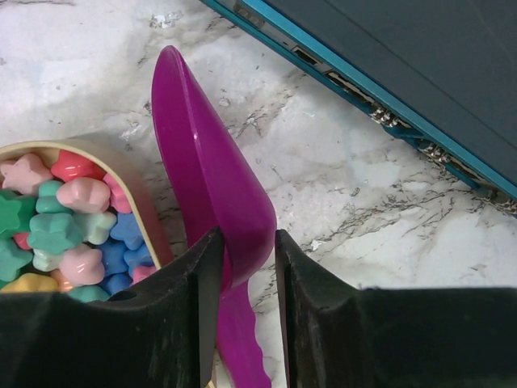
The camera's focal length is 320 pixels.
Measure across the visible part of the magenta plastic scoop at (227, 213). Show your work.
Actual size ≈ 4.7 cm
Endpoints: (185, 226), (270, 201)
Size in the image = √((270 − 185)² + (226 − 201)²) = 89 px
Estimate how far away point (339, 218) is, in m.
0.213
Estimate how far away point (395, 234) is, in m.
0.224
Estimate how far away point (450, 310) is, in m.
0.032
